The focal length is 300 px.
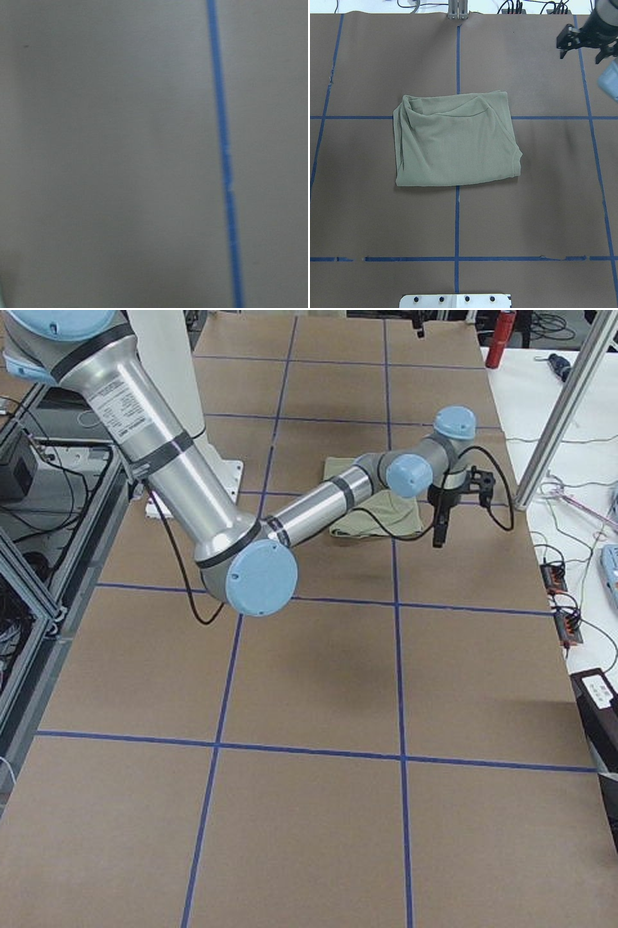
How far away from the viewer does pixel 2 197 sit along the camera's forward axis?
322mm

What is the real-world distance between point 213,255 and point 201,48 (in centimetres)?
22.5

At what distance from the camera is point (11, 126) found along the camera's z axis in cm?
33.1

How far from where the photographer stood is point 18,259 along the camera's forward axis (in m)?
0.31

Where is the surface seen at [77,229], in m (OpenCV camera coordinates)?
(-0.082, 0.081, 0.317)

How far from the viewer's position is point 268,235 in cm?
31.3

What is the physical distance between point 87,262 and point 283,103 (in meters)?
0.27

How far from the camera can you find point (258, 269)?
0.31 metres

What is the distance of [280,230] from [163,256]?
0.12 metres

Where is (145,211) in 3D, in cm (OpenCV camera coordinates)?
(-0.9, 6.1, 31.8)

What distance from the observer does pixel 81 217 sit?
0.32 meters

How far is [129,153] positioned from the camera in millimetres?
324

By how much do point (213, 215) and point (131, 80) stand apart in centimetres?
17.3

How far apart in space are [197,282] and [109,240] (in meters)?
0.10

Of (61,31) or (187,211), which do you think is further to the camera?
(61,31)

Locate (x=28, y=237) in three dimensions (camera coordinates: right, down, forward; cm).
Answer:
(-13.5, 9.1, 31.7)

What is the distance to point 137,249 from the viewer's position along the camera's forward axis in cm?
31.4

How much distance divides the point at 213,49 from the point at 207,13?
44 millimetres

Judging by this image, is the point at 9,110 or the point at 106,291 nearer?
the point at 106,291

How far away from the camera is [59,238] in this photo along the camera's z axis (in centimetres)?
31.6
